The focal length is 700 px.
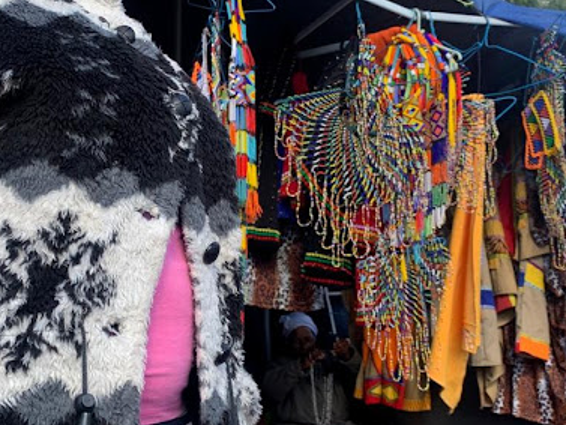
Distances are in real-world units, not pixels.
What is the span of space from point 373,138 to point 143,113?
9.40ft

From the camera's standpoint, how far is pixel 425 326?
4.27 m

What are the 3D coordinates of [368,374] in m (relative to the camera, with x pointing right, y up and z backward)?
(0.62, -1.20, -5.32)

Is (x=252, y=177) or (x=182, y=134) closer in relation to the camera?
(x=182, y=134)

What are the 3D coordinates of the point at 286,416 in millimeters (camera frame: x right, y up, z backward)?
(12, -1715, -5912)

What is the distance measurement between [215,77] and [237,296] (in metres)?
2.13

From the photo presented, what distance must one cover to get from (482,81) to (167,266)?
4.25 meters

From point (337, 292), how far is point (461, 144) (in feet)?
8.38

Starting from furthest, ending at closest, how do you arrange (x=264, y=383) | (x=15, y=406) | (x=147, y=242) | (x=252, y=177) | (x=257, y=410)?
(x=264, y=383) → (x=252, y=177) → (x=257, y=410) → (x=147, y=242) → (x=15, y=406)

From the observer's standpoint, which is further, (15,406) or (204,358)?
(204,358)

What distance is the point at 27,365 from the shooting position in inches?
32.0

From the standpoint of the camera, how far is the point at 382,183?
381 cm

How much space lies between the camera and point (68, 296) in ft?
2.83

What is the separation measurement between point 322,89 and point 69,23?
3.12 meters

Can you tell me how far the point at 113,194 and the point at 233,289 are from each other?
1.03ft

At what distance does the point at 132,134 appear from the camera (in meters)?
0.98

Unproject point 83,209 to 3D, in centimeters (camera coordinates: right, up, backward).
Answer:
(-27, 0, -90)

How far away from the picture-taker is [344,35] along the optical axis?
4.54 meters

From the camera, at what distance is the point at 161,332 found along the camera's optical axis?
0.98 m

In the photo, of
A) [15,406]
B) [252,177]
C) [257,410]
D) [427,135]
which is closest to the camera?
[15,406]

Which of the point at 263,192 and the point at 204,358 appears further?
the point at 263,192

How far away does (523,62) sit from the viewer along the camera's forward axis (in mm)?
4704

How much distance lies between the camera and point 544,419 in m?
4.84
